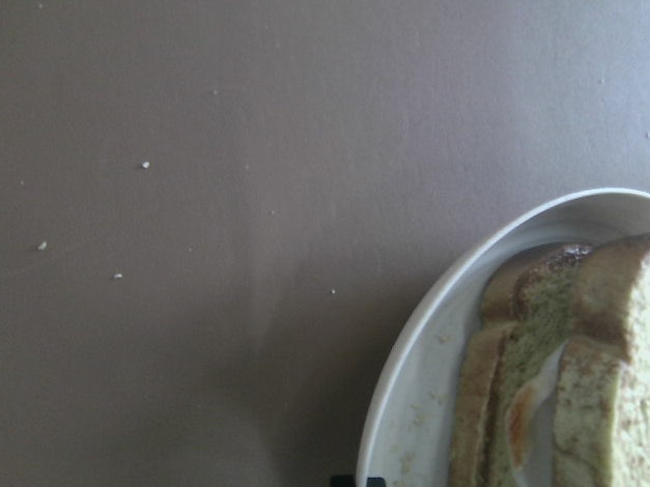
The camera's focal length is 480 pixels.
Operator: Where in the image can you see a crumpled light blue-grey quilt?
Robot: There isn't a crumpled light blue-grey quilt in this view.
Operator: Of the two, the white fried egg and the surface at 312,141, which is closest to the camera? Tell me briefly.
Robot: Pretty sure it's the white fried egg.
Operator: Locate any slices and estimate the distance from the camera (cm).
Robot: 572,390, 15.6 centimeters
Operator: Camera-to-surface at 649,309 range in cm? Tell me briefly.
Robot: Its depth is about 15.5 centimeters.
